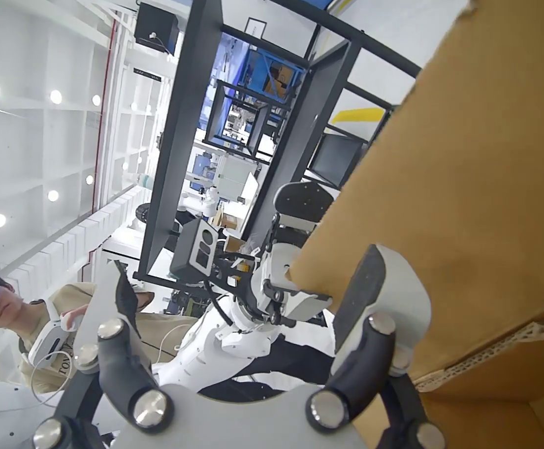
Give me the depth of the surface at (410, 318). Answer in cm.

8.3 cm

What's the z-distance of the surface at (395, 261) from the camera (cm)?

9.1 cm

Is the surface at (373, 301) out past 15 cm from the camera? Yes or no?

no

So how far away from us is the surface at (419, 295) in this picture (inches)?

3.3 in

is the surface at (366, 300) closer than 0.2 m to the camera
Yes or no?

yes

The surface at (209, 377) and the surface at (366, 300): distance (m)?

0.409 m

